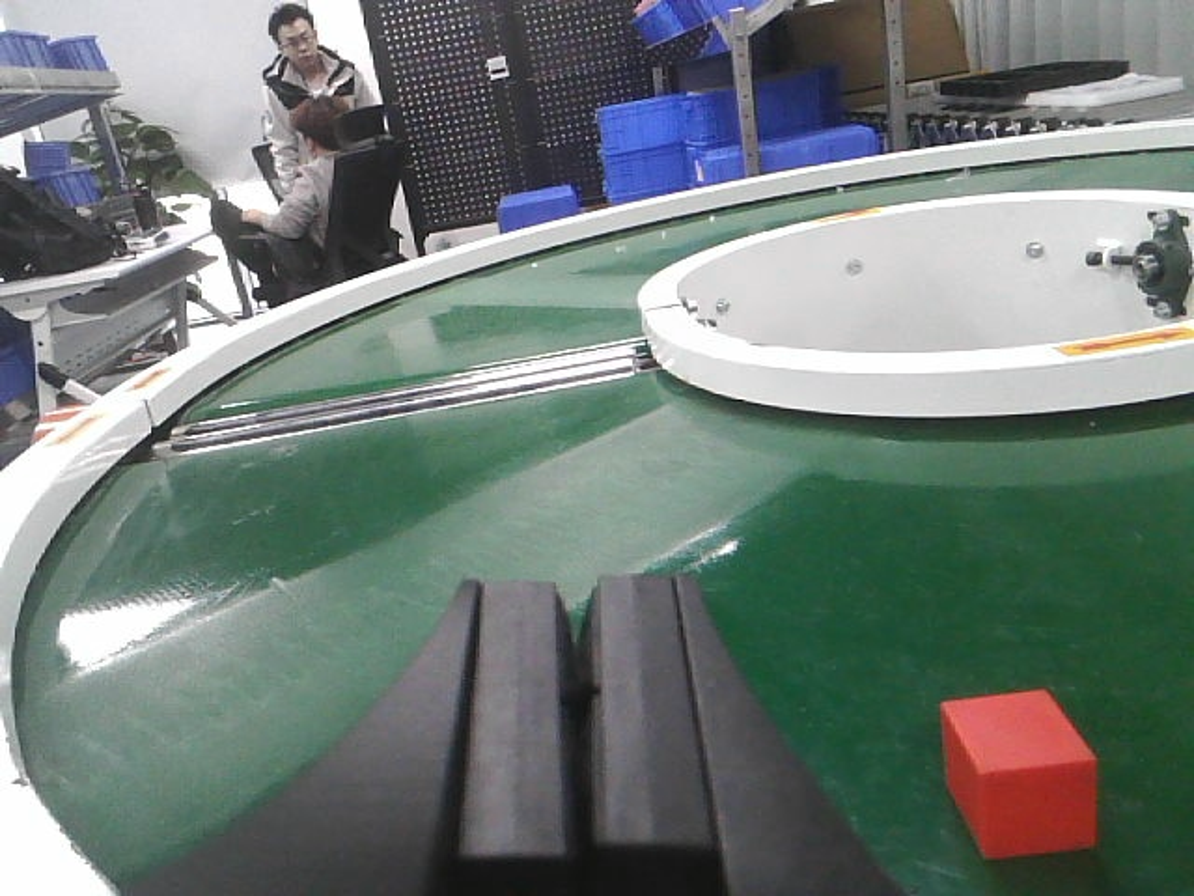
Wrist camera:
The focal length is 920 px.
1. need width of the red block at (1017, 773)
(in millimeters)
roughly 49 millimeters
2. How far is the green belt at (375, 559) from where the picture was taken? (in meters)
roughly 0.571 meters
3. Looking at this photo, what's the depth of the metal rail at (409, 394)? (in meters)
roughly 0.894 meters
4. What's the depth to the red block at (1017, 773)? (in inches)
roughly 11.1 inches
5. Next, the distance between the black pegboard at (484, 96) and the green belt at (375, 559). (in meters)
roughly 4.215 meters
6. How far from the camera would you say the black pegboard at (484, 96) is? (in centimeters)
roughly 445.6 centimeters
